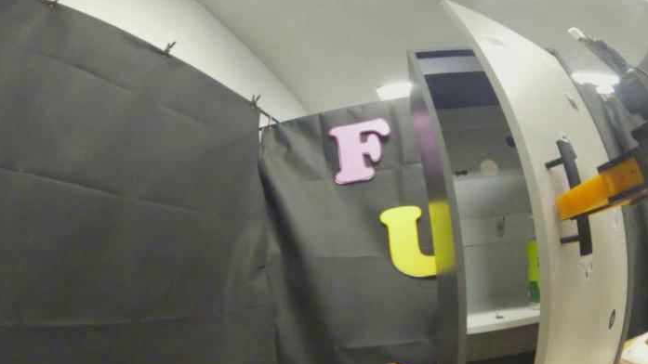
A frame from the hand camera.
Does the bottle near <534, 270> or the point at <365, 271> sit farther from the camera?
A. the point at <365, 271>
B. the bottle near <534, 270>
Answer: A
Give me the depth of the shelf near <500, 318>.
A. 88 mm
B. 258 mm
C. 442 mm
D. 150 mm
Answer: C
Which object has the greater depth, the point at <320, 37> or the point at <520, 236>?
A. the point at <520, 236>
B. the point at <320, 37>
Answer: B
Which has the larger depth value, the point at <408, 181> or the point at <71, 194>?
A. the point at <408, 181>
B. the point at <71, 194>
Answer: A
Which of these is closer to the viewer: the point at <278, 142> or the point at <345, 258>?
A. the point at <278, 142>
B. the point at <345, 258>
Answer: B
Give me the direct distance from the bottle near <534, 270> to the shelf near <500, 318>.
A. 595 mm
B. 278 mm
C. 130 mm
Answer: C
